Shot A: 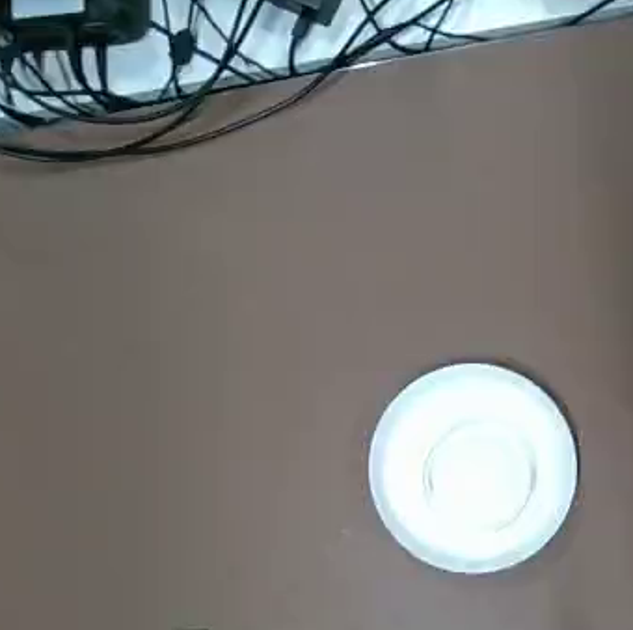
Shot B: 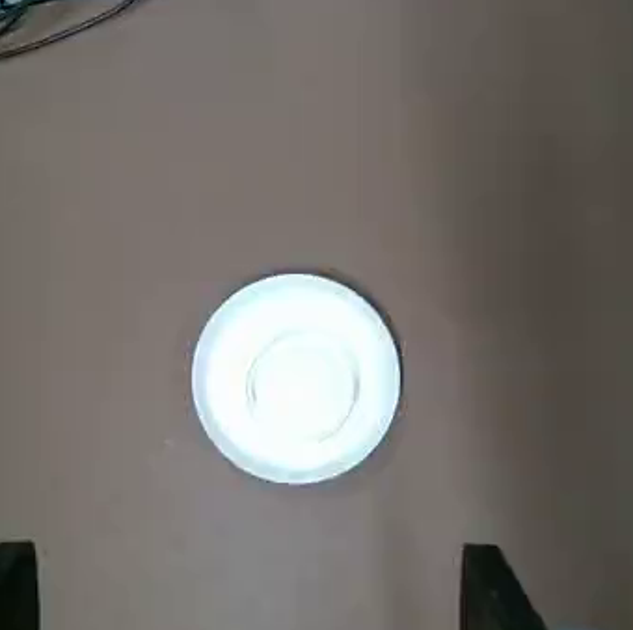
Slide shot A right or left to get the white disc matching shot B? left
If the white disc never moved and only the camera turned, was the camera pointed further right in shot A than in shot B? no
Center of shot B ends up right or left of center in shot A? right
